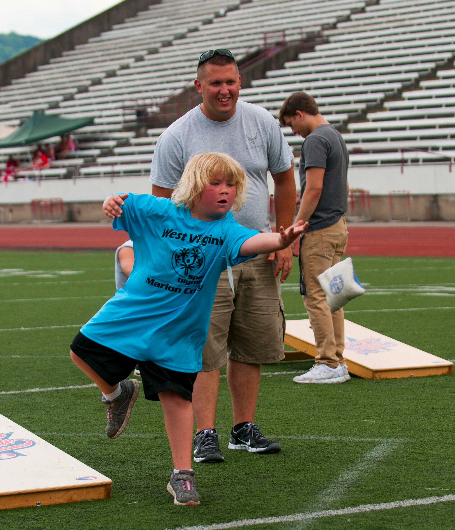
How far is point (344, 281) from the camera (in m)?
7.654
